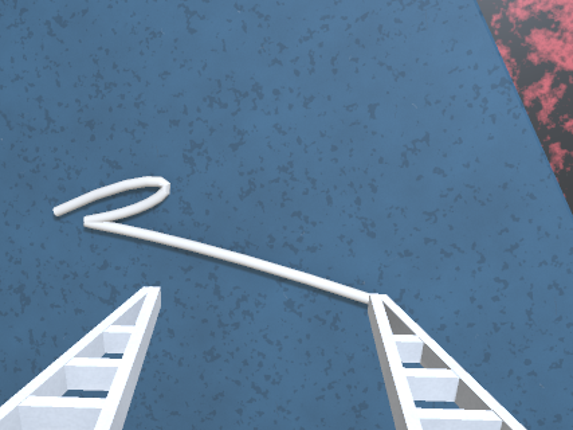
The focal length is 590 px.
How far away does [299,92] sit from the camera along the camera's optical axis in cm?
36.0

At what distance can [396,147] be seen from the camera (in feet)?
1.165

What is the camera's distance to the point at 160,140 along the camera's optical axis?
37.8cm

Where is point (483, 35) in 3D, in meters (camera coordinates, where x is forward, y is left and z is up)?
(0.338, -0.113, 0.103)

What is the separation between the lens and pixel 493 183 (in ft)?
1.145

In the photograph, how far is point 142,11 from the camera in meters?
0.368

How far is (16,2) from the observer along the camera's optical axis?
14.99 inches

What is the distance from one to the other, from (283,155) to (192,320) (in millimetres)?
126

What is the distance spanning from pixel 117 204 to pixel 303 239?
0.414 feet

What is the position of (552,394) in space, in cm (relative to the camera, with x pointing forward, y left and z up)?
(36.1, -15.9, -10.7)

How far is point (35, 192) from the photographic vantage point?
1.305 feet

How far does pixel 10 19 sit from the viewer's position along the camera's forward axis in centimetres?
38.3

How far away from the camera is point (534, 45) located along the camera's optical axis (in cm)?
110.4

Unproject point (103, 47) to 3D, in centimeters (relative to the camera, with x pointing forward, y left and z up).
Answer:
(37.6, 11.8, 10.8)
